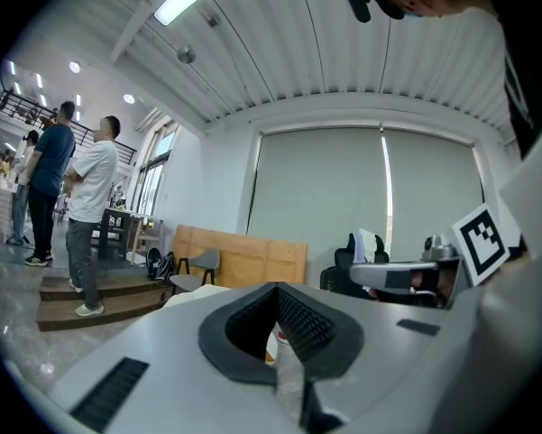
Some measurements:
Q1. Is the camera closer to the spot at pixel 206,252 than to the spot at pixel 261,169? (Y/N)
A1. Y

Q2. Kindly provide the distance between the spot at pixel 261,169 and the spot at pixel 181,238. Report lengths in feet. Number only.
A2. 5.3

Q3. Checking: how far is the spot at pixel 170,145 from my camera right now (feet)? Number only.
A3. 11.5

